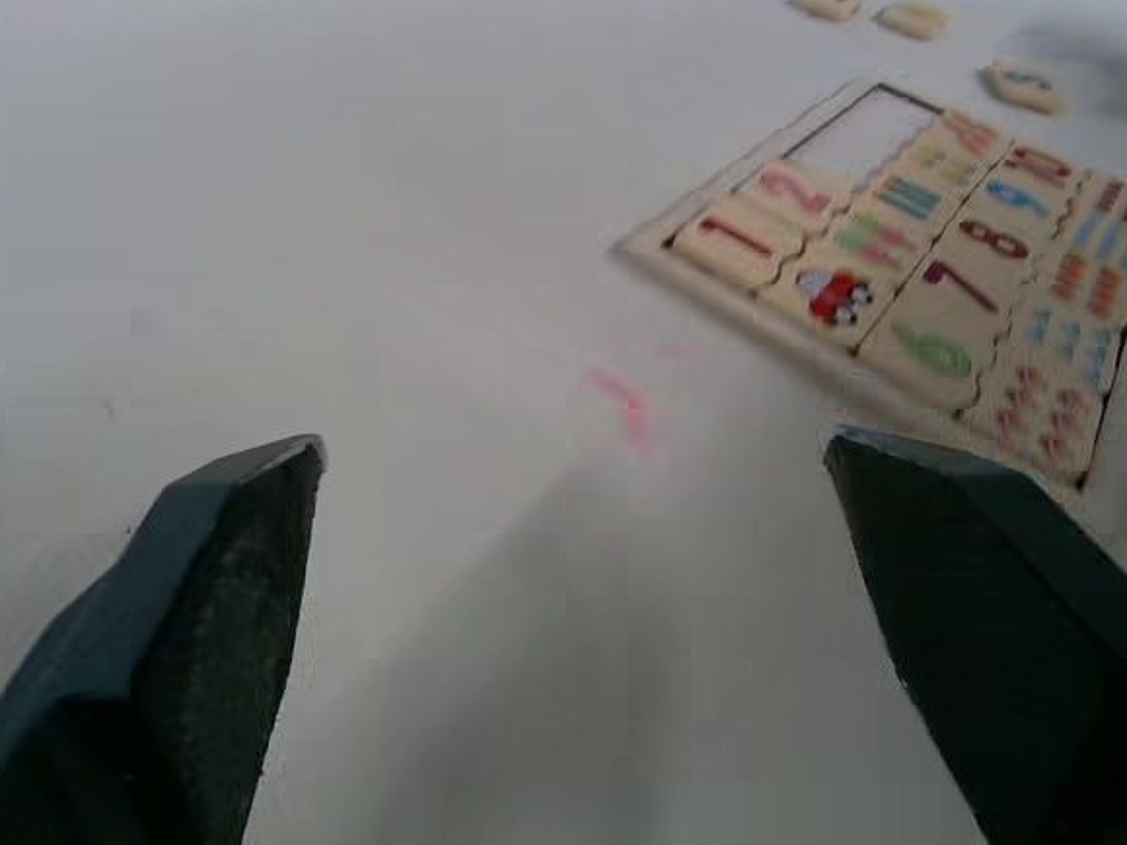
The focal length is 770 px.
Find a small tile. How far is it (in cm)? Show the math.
Pixel: (734, 240)
Opposite edges: (698, 217), (779, 267)
Size in the image = √((779 - 698)² + (267 - 217)²) = 95 px
Real size ≈ 2.7 cm
Distance from the camera = focal length × real size / size in the image = 770 × 2.7 / 95 = 21.9 cm
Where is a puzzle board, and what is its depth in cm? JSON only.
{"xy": [935, 259], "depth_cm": 22.5}
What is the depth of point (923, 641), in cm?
8.1
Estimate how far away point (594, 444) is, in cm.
16.0
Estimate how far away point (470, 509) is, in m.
0.14
